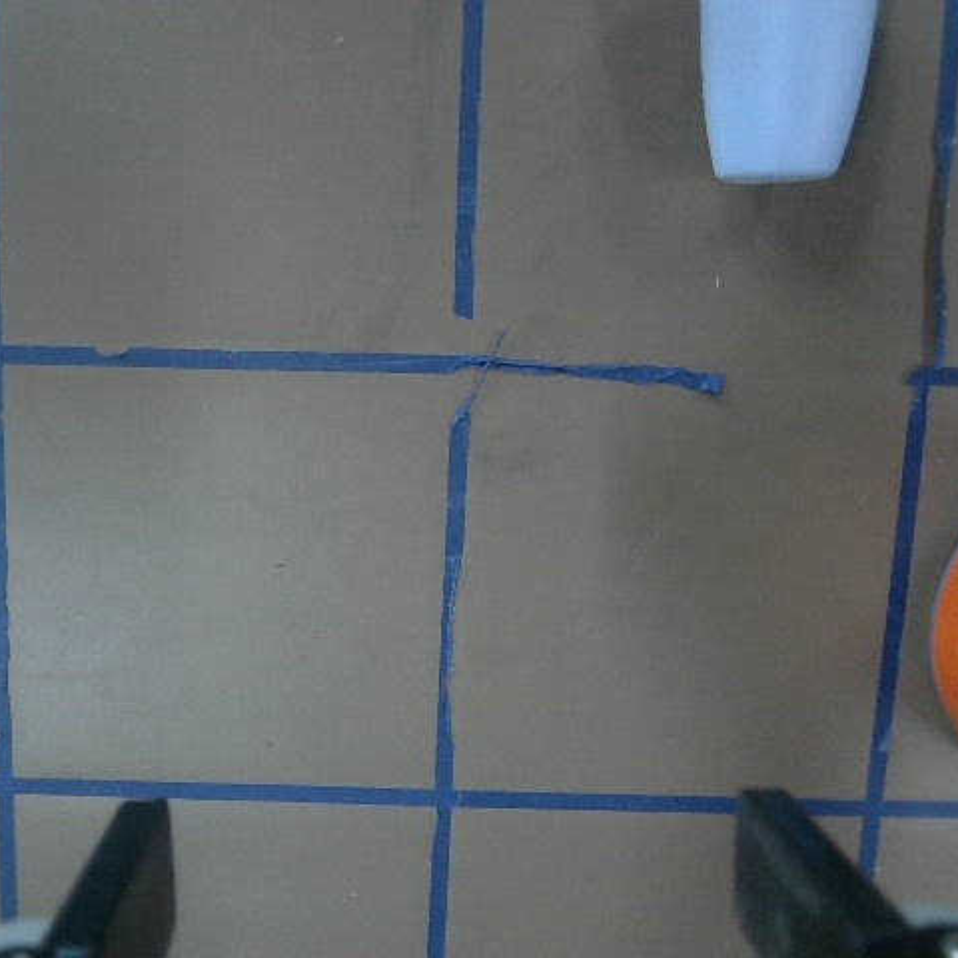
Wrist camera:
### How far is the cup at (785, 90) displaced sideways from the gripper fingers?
16.3 centimeters to the right.

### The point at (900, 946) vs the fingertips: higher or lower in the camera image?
Lower.

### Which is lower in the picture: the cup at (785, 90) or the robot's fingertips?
The robot's fingertips.

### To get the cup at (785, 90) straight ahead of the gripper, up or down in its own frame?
Up.

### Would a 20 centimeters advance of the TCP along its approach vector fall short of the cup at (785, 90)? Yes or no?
Yes.

